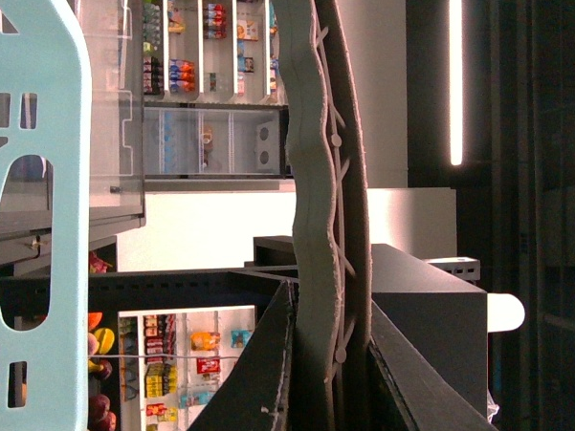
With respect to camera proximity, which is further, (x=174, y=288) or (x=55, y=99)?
(x=174, y=288)

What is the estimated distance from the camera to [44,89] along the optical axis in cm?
23.8

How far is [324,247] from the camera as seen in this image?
7.4 centimetres

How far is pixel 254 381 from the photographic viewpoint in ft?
0.206

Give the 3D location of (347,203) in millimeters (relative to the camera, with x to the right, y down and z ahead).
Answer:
(13, -3, 80)

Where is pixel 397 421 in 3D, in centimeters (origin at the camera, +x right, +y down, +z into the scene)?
(1.8, 3.4, 6.3)

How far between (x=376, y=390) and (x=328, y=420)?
1.0 centimetres

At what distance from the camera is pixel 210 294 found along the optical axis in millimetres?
686

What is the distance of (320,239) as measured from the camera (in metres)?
0.075

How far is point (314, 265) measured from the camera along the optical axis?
0.248ft

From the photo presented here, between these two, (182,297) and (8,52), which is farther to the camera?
(182,297)

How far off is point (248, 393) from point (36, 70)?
0.261 metres

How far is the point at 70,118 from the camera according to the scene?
24.1 cm

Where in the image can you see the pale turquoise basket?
[35, 220]

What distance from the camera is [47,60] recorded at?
0.236 meters

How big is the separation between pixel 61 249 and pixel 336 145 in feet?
0.698

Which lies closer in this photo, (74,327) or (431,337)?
(74,327)

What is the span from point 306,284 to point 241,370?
0.021m
